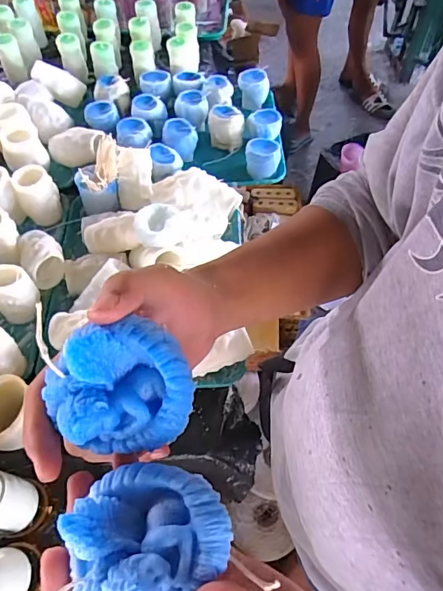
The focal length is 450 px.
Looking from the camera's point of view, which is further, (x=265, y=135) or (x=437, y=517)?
(x=265, y=135)

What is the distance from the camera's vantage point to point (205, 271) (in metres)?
0.329

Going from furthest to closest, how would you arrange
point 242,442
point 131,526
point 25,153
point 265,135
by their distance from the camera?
point 265,135 > point 25,153 > point 242,442 > point 131,526

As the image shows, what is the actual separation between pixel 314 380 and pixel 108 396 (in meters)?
0.232

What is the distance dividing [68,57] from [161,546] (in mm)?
1162

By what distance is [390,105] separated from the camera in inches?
84.44

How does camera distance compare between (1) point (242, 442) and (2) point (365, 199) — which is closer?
(2) point (365, 199)

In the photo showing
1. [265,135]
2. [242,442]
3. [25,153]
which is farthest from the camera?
[265,135]

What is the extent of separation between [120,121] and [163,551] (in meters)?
0.947

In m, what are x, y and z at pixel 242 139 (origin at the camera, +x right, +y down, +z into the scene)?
(0.051, -0.341, 1.015)

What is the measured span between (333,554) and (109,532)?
0.857ft

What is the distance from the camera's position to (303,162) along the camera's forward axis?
6.590ft

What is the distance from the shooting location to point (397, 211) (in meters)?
0.348

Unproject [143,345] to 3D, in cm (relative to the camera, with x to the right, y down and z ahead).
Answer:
(-3.7, 2.5, 22.2)

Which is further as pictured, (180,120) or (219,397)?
(180,120)

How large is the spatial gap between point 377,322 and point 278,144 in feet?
2.352

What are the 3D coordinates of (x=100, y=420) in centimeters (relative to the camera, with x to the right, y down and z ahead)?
(-5.6, 6.0, 21.5)

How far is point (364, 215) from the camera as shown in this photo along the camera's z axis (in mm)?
391

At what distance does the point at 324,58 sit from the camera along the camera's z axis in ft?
7.918

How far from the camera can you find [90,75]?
1166 mm

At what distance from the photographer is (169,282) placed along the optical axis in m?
0.263

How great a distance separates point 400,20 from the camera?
7.779 feet

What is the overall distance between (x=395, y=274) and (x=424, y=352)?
2.30 inches
